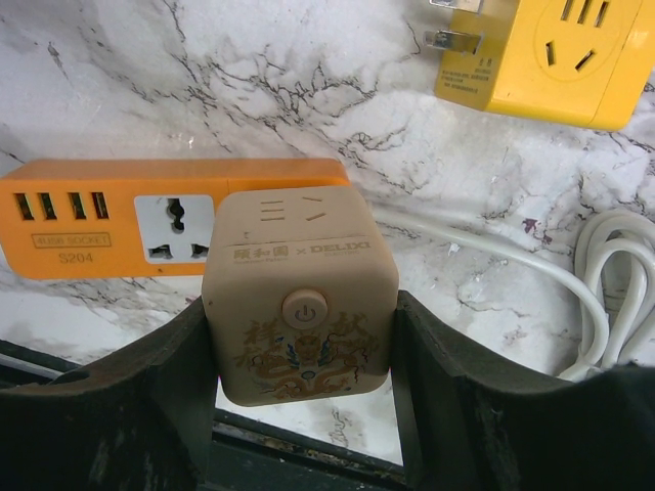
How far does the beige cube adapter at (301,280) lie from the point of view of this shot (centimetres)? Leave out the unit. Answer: 11.2
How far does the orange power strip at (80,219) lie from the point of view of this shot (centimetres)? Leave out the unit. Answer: 17.6
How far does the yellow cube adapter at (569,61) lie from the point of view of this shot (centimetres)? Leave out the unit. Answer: 13.9
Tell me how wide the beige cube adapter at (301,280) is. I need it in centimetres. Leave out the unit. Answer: 5.5
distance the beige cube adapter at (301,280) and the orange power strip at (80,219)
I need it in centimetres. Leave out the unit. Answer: 12.3
